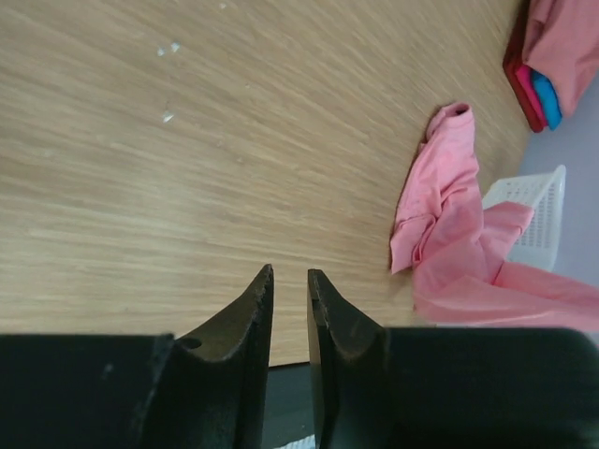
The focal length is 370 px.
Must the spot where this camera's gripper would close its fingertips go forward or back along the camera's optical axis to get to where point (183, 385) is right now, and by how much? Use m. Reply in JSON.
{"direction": "back", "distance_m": 0.111}

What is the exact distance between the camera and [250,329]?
0.268 feet

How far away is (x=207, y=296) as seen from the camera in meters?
0.331

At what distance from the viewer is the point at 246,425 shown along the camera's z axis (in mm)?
68

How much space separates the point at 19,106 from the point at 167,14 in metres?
0.112

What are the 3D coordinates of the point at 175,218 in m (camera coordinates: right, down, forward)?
(-0.099, -0.006, 0.292)

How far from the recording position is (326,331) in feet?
0.263

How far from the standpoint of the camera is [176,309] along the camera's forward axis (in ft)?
1.026

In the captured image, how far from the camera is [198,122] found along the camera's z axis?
0.286m

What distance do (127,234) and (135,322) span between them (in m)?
0.073

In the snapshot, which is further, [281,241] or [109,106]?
[281,241]

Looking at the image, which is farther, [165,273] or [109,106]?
[165,273]

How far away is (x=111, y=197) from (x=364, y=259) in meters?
0.320

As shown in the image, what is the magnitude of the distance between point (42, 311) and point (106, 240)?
61 millimetres

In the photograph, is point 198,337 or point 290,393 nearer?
point 198,337

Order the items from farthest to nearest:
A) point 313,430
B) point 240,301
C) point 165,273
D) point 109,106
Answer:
point 313,430, point 165,273, point 109,106, point 240,301

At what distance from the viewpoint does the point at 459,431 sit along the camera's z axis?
29mm

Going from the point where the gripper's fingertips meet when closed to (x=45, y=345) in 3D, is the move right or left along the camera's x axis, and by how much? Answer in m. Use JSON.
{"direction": "left", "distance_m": 0.020}

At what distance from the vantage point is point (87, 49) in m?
0.226

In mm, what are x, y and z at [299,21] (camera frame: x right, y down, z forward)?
(0, -183, 325)

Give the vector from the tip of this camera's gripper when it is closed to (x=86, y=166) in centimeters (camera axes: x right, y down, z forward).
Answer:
(-13.8, -5.8, 9.2)

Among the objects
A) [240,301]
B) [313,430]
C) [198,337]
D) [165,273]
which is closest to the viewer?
[198,337]

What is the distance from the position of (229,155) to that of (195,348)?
28.5 cm

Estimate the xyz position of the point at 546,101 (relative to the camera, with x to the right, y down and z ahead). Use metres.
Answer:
(0.454, -0.231, 0.672)

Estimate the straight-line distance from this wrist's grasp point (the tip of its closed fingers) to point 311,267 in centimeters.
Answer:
26.7

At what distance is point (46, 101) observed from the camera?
0.218 meters

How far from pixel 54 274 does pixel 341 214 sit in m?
0.285
